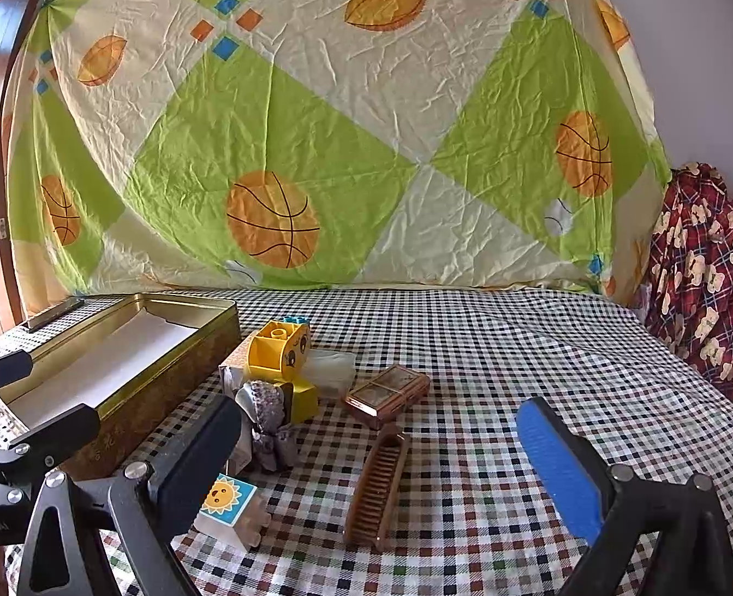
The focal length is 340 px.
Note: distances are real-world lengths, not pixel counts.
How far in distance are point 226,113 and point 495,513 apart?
0.59 metres

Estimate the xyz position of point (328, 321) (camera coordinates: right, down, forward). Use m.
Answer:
(-0.051, 0.032, 0.453)

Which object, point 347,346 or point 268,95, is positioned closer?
point 347,346

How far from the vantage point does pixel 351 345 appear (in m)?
0.39

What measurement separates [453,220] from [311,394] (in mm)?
367

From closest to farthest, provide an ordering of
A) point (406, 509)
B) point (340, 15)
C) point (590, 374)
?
point (406, 509), point (590, 374), point (340, 15)

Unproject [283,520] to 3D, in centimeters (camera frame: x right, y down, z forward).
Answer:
(-5.1, 13.3, 16.6)

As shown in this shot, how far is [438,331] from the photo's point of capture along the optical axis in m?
0.42

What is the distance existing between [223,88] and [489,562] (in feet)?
2.09

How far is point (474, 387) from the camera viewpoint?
0.979 ft

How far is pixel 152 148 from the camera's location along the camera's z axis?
1.479 feet

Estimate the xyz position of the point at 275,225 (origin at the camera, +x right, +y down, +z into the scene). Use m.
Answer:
(-0.143, -0.113, 0.506)

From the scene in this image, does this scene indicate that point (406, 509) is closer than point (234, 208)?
Yes

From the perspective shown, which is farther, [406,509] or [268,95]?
[268,95]

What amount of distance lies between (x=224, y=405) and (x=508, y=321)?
1.355ft

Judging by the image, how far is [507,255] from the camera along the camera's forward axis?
523mm

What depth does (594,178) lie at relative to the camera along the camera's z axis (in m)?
0.47

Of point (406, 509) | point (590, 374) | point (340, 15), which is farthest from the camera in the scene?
point (340, 15)

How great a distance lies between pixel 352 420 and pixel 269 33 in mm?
565

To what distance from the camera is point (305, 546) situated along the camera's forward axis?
14.8cm

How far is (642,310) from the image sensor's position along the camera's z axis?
0.53 meters

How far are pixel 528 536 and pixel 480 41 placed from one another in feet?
2.06

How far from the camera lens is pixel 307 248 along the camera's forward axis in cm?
51.8
